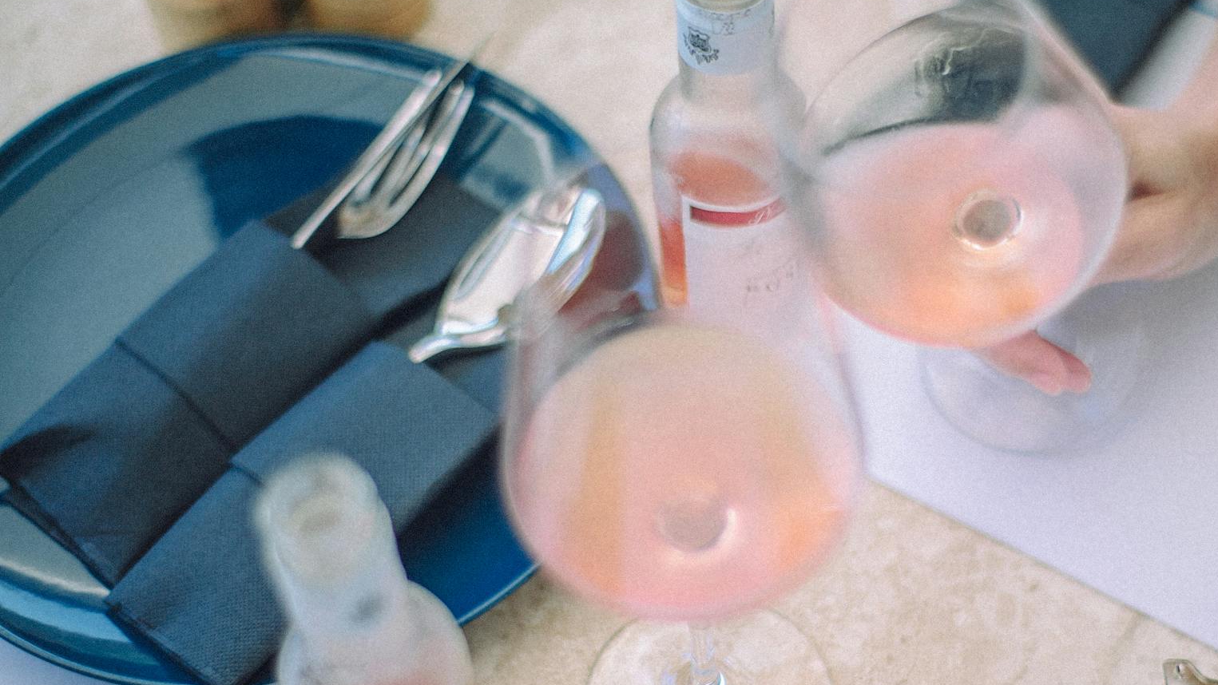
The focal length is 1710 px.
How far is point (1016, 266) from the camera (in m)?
0.49
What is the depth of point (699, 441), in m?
0.48
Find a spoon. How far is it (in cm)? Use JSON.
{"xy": [517, 268], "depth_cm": 59.1}
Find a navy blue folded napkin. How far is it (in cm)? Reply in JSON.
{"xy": [218, 530], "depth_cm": 53.1}
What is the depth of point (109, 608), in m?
0.53
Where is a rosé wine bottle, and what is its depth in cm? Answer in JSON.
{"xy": [376, 683], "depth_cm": 45.3}
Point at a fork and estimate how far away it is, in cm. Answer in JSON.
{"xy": [396, 159], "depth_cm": 62.6}
